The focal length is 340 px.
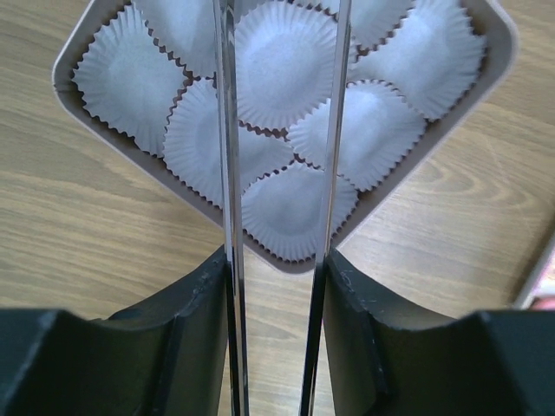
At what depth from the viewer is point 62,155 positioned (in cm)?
24.3

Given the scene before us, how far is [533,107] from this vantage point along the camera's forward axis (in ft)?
0.779

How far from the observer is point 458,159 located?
248mm

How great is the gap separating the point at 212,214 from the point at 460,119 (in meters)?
0.159

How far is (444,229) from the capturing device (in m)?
0.265

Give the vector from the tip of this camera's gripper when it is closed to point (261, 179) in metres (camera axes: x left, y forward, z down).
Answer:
(0.011, 0.073, -0.038)

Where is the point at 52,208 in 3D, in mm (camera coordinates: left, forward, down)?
(173, 255, -2)

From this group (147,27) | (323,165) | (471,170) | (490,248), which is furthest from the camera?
(490,248)

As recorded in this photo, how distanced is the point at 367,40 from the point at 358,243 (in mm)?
144

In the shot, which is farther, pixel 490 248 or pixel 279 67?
pixel 490 248

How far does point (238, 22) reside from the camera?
0.615 feet

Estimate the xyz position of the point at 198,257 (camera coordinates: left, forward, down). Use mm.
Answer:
(66, 270, 38)

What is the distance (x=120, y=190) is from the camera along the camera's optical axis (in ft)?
0.826

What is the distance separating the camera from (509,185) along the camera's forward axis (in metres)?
0.255

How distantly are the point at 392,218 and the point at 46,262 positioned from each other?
0.908 feet

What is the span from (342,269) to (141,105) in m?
0.159

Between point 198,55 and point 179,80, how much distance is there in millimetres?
18

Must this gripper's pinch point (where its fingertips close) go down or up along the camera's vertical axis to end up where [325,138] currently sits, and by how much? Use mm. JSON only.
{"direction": "up", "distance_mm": 64}

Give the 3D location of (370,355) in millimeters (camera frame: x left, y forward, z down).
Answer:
(-18, 67, 29)

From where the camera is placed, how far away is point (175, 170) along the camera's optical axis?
0.217 metres

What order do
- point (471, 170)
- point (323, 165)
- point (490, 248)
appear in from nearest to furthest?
point (323, 165) → point (471, 170) → point (490, 248)

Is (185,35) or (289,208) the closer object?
(185,35)

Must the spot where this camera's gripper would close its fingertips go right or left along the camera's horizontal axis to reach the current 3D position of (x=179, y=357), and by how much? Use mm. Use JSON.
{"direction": "left", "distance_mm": 18}

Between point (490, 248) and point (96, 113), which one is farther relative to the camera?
point (490, 248)

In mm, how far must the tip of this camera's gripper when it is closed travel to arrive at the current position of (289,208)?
90

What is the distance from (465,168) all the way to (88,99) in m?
0.257

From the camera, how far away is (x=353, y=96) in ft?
0.713
